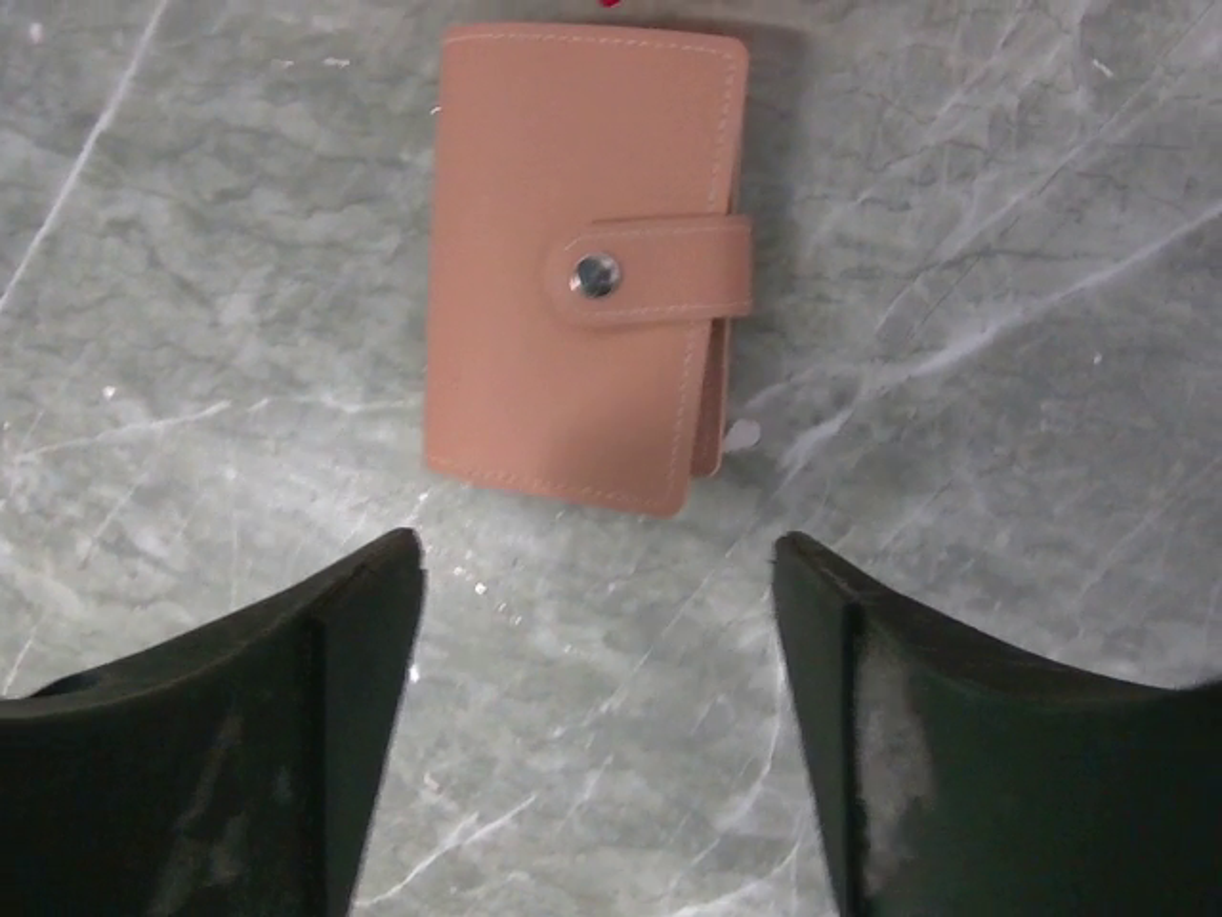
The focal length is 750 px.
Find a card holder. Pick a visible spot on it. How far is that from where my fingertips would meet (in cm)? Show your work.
Where the fingertips would meet: pixel (609, 538), depth ≈ 14.9 cm
Card holder: pixel (592, 253), depth ≈ 16.3 cm
Forward = object depth − fingertip depth = 16.3 − 14.9 = 1.4 cm
Right of the fingertips ≈ -0.4 cm
Down from the fingertips ≈ -6.0 cm
Straight-line distance = √(forward² + right² + down²) = √(1.4² + (-0.4)² + (-6.0)²) = 6.2 cm
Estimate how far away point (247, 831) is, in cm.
8.0
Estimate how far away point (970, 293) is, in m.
0.170
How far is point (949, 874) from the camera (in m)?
0.075
